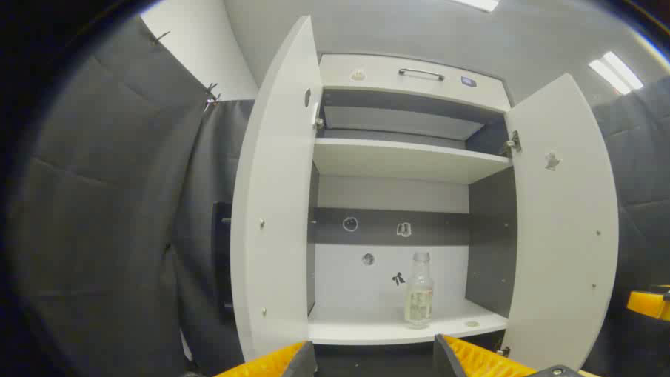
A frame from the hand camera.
Out of the spot at pixel <445, 144> and the open cabinet at <411, 159>, which one is the farther away? Answer in a sentence.
Answer:
Ranking the spot at pixel <445, 144> and the open cabinet at <411, 159> by depth, the farther comes out as the spot at pixel <445, 144>.
Out of the spot at pixel <384, 155> and the spot at pixel <560, 181>, which one is the farther away? Answer in a sentence.
Answer:
Ranking the spot at pixel <384, 155> and the spot at pixel <560, 181> by depth, the farther comes out as the spot at pixel <384, 155>.
Out of the spot at pixel <511, 229> and the spot at pixel <418, 67>, which one is the farther away? Answer in a sentence.
Answer:
Ranking the spot at pixel <511, 229> and the spot at pixel <418, 67> by depth, the farther comes out as the spot at pixel <418, 67>.
Out of the spot at pixel <304, 264> and the spot at pixel <424, 79>, which one is the farther away? Answer in a sentence.
Answer:
Ranking the spot at pixel <304, 264> and the spot at pixel <424, 79> by depth, the farther comes out as the spot at pixel <424, 79>.
How much distance lies between the spot at pixel <445, 144> and the open cabinet at <411, 159>, point to point? Answer in a sentence.
Answer:
The direct distance between the spot at pixel <445, 144> and the open cabinet at <411, 159> works out to 0.30 m.
Measure how far the spot at pixel <418, 67> and the spot at pixel <560, 181> are from each other. Answer in a sentence.
Answer:
Going straight from the spot at pixel <418, 67> to the spot at pixel <560, 181> covers 0.47 m.
